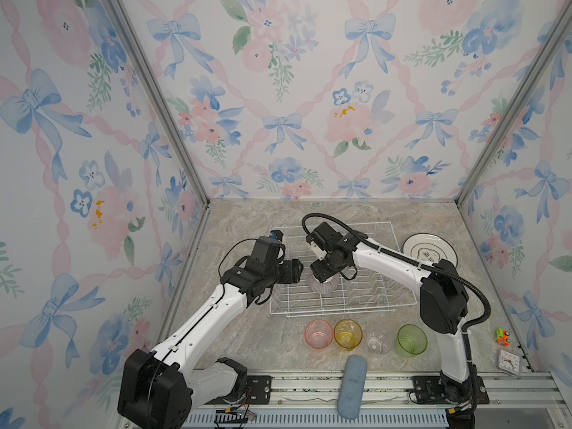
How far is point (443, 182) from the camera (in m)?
1.203
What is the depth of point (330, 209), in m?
1.205
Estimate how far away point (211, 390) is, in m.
0.559
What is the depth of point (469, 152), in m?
1.070
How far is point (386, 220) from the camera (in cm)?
116.4
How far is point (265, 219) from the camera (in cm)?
116.3
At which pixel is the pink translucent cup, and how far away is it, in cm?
(319, 333), 85.3 cm
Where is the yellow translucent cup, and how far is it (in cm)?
(348, 333), 84.9 cm
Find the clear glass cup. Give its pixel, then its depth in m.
(380, 341), 0.834 m
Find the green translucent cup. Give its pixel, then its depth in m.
(411, 340), 0.837 m
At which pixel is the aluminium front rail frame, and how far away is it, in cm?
(232, 394), 64.8 cm
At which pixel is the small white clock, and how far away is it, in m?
(504, 361), 0.789 m
